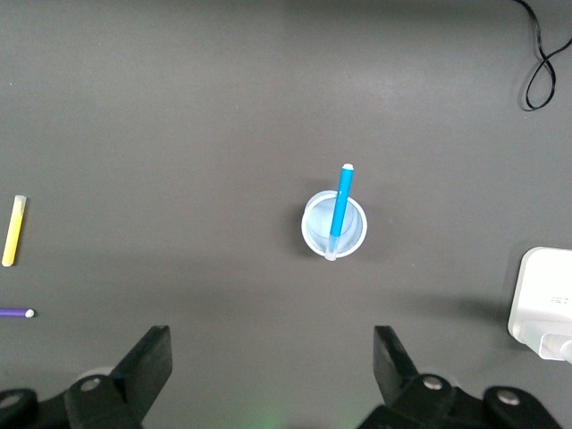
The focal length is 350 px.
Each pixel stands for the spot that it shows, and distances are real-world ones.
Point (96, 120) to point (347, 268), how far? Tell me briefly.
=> Roughly 48.8 cm in a straight line.
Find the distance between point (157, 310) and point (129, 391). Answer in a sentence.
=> It comes to 55.3 cm.
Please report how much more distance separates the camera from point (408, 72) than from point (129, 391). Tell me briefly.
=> Looks like 41.9 cm.
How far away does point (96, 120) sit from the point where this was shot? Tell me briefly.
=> Estimated at 56.9 cm.
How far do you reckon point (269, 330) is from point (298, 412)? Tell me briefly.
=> Somewhere around 17.5 cm.
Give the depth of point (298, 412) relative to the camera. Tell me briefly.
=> 64.7 cm, roughly.
